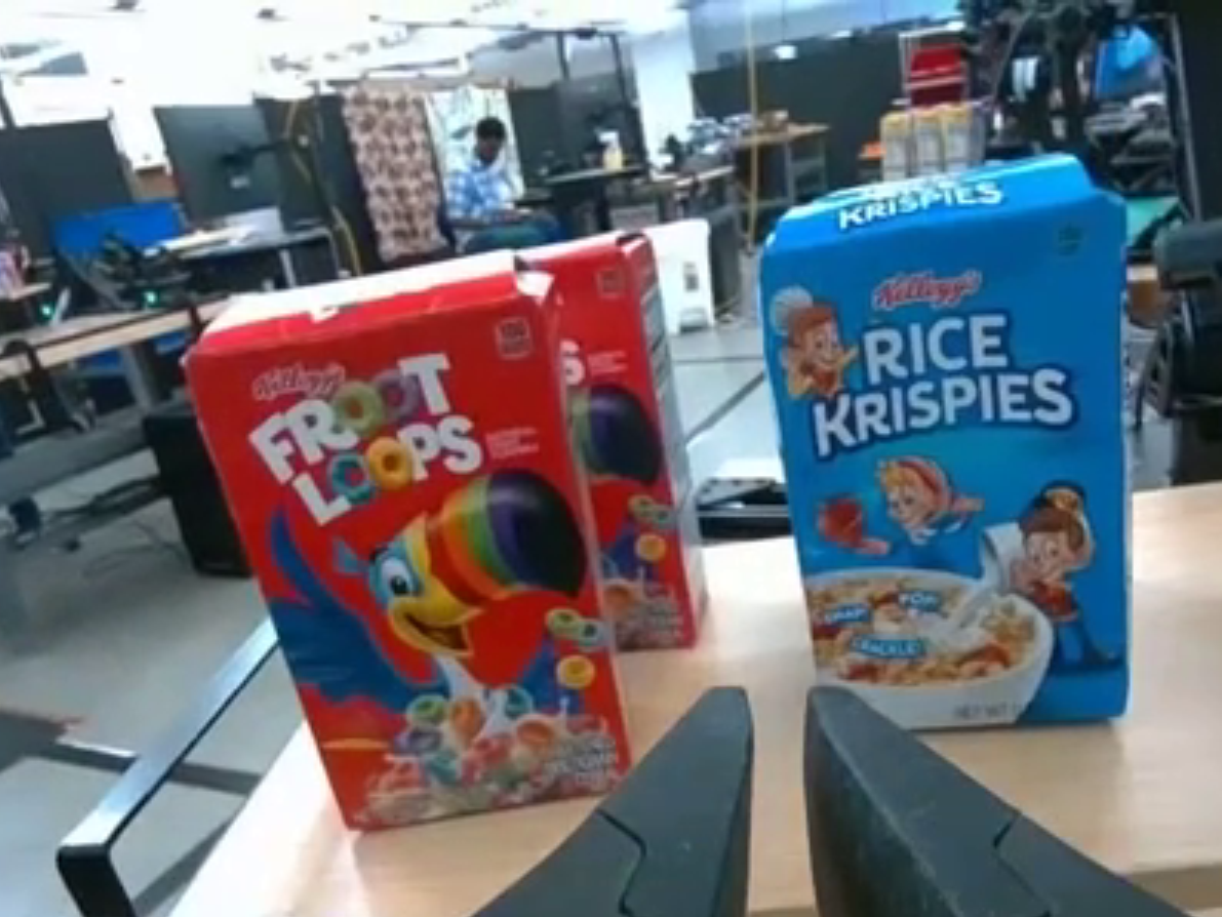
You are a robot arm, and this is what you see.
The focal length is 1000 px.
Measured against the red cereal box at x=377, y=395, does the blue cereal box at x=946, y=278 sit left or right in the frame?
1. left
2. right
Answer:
2.
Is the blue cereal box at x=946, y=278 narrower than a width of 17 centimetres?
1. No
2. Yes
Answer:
2.
